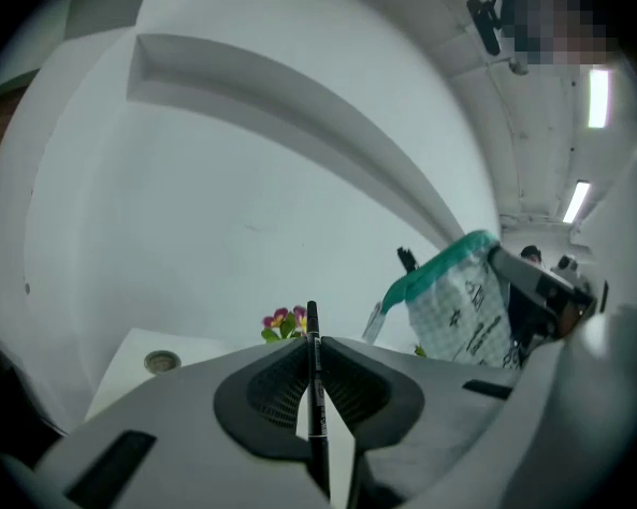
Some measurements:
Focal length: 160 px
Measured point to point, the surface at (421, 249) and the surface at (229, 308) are 105.7 centimeters apart.
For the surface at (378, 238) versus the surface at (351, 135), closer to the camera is the surface at (351, 135).
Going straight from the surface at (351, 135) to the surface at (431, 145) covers 45.6 centimeters.
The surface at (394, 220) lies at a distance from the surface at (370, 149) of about 35.8 centimeters.
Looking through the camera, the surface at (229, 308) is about 44.1 centimeters away.
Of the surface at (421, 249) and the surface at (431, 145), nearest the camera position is the surface at (431, 145).
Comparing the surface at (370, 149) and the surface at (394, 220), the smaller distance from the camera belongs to the surface at (370, 149).
